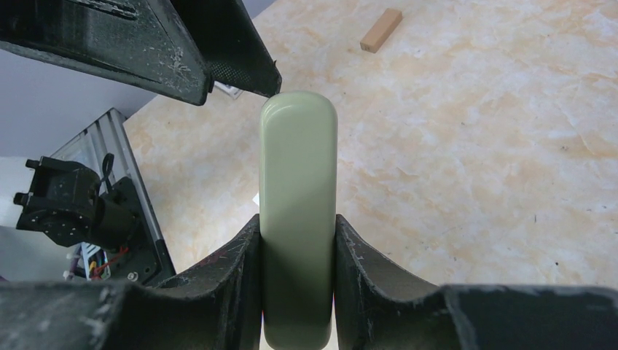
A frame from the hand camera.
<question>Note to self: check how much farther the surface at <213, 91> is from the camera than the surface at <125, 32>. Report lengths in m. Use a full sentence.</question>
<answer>Depth-wise, the surface at <213, 91> exceeds the surface at <125, 32> by 0.451 m.</answer>
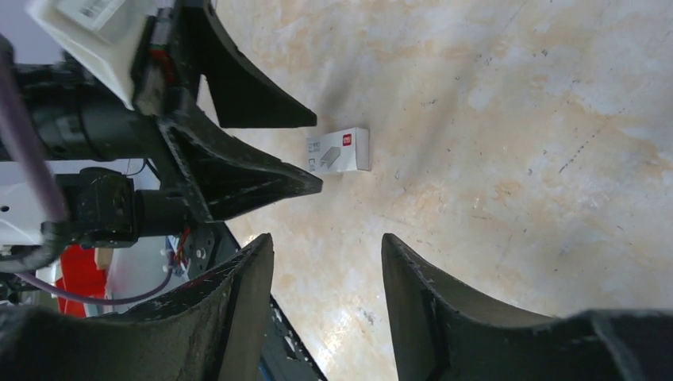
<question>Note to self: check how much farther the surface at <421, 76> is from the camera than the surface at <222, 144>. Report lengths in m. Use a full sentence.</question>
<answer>Depth-wise, the surface at <421, 76> exceeds the surface at <222, 144> by 0.038 m.</answer>
